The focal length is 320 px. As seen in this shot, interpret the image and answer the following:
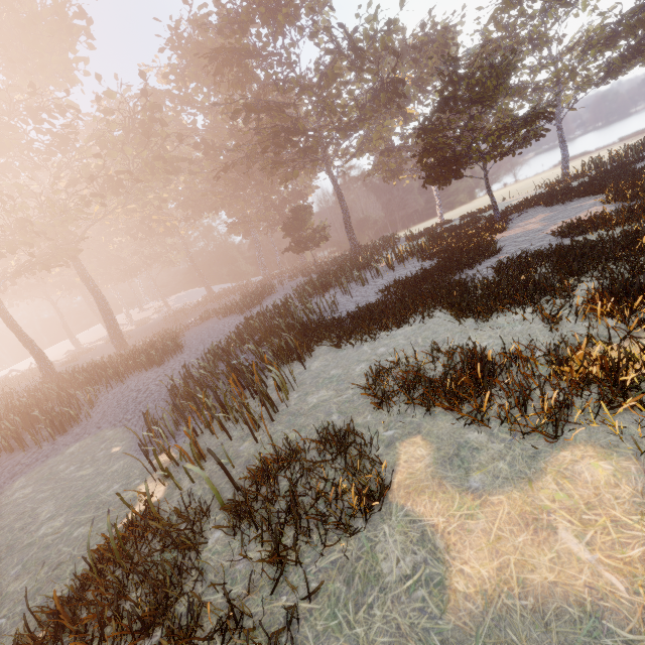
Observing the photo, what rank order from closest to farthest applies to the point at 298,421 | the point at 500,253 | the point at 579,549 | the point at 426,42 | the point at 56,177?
the point at 579,549
the point at 298,421
the point at 500,253
the point at 56,177
the point at 426,42

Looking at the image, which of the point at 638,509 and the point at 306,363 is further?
the point at 306,363

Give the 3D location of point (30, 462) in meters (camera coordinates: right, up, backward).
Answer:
(-11.96, -5.72, -13.22)

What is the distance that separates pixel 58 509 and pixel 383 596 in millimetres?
9397

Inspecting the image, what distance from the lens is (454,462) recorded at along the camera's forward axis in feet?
14.8

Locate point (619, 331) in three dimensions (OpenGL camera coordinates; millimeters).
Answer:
(5238, -151, -5691)

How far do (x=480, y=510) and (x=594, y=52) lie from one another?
118 feet

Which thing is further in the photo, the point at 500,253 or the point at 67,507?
the point at 500,253

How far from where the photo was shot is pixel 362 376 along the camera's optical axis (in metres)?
8.13

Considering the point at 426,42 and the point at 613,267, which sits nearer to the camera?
the point at 613,267

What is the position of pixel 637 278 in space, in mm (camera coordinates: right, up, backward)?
(5981, 833, -6125)

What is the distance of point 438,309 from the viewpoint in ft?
31.5

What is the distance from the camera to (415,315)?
1068 centimetres

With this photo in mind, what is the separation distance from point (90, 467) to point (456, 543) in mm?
12435

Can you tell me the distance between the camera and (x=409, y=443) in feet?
17.1

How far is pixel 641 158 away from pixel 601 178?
374 centimetres

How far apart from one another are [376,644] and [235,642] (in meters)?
1.41

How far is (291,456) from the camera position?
621 cm

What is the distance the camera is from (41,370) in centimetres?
2508

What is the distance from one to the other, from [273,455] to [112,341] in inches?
1438

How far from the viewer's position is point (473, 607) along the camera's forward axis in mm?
2934

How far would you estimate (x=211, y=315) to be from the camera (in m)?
38.4

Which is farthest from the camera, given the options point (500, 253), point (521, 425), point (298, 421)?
point (500, 253)
